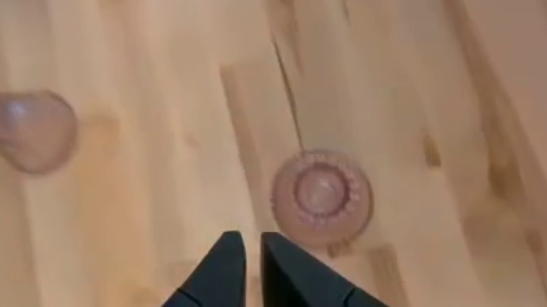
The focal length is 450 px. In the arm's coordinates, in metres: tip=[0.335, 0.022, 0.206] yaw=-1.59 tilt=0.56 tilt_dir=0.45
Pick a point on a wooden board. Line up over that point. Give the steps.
Wooden board: pixel (446, 54)
Going straight down, the gripper lands at: (317, 246)
Error right in the picture ~ 0.090 m
Error up in the picture ~ 0.129 m
Picture right, in the arm's axes = (cos(yaw), sin(yaw)) = (cos(-1.59), sin(-1.59)) = (-0.019, -1.000)
Picture up, in the arm's axes = (-sin(yaw), cos(yaw)) = (1.000, -0.019)
Move = error right * picture right + error up * picture up = 0.090 * (-0.019, -1.000) + 0.129 * (1.000, -0.019) = (0.127, -0.092) m
Target = tip + move = (0.335, 0.022) + (0.127, -0.092) = (0.462, -0.070) m
Length of the move = sqrt(0.127**2 + (-0.092)**2) = 0.157 m
Lined up before the move (within 0.02 m)? 0.157 >= 0.02, so no
